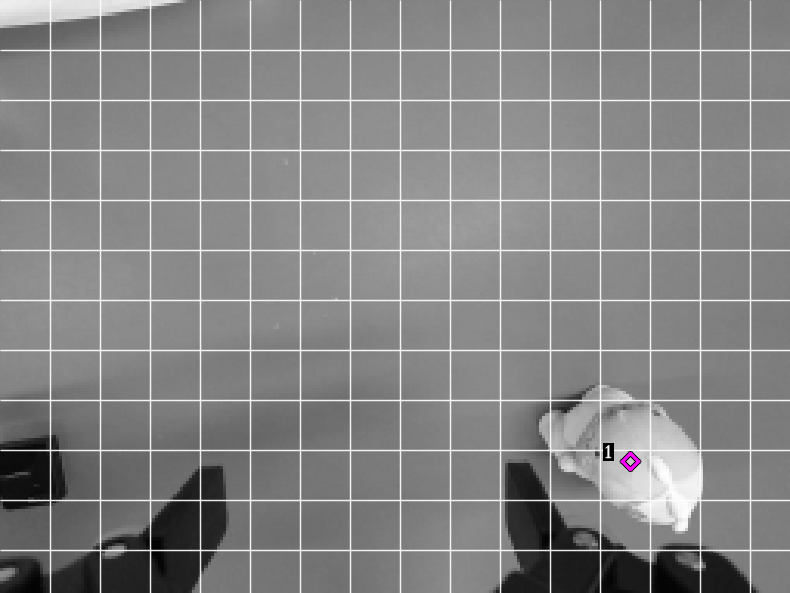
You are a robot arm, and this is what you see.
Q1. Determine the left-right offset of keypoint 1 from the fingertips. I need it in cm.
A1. 22 centimetres to the right

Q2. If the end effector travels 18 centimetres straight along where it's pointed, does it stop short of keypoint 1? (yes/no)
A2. yes

